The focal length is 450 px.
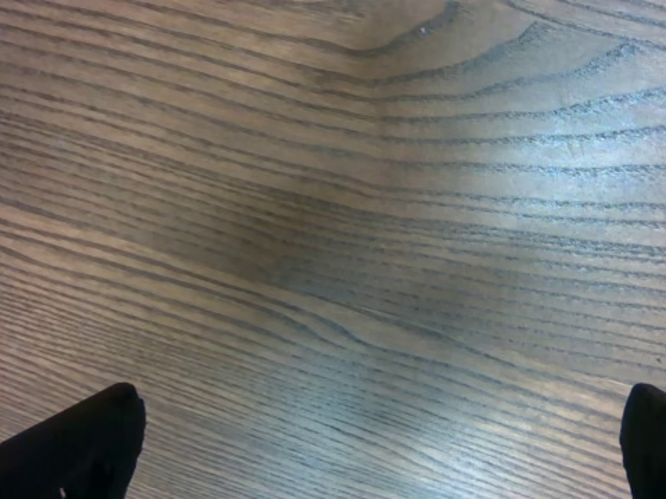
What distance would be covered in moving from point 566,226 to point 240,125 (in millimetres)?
133

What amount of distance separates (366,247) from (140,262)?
10.0cm

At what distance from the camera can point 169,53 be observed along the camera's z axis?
0.606 ft

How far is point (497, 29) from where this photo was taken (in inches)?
6.15

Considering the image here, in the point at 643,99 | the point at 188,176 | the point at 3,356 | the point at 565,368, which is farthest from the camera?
the point at 3,356

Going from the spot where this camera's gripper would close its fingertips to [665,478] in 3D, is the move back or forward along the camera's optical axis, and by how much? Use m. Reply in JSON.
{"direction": "back", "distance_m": 0.026}

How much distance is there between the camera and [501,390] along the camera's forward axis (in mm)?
180

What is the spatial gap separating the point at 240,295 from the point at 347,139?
80 mm

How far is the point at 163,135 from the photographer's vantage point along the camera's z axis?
19.2 centimetres

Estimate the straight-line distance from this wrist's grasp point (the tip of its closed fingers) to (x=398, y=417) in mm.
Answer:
107

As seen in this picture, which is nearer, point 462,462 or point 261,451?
point 462,462

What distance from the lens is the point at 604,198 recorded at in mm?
158

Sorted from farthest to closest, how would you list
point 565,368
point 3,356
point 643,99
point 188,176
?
point 3,356
point 188,176
point 565,368
point 643,99

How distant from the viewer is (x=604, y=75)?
151 mm

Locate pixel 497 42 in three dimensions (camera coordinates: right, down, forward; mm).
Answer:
(59, -75, 157)

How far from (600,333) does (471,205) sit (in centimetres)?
7.2

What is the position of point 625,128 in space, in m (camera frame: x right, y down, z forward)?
(0.105, -0.044, 0.152)

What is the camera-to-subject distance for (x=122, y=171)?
199mm

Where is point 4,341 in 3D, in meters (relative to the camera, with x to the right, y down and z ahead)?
(-0.156, 0.044, 0.229)

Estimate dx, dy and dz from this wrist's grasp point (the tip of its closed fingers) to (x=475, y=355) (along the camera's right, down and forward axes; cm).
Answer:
(5.0, 1.0, 8.5)

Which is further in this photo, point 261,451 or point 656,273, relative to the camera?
point 261,451

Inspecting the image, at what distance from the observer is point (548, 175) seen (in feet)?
0.53

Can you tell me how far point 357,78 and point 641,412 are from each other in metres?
0.14

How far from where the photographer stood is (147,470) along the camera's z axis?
0.742 feet

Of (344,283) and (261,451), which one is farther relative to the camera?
(261,451)

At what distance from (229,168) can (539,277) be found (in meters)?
0.13

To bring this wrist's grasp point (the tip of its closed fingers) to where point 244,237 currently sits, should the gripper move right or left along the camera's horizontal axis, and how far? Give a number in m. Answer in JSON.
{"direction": "left", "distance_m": 0.045}
